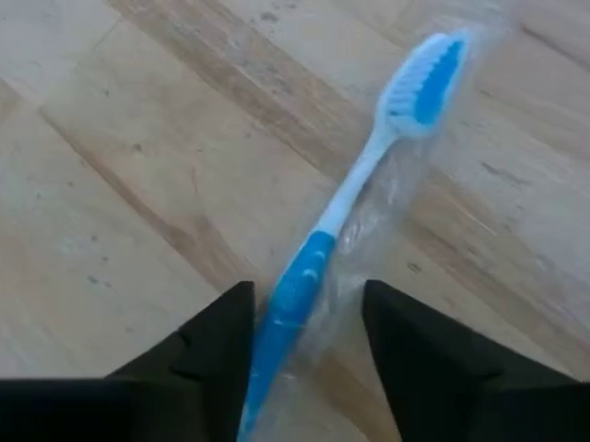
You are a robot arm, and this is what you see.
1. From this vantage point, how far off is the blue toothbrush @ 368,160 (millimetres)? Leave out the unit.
115
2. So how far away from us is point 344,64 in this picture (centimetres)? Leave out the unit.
12.2
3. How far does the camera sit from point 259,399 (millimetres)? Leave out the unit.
105
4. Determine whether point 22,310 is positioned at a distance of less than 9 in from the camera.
Yes.
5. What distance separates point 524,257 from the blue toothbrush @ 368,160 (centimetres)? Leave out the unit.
4.8
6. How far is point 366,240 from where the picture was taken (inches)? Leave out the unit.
4.4
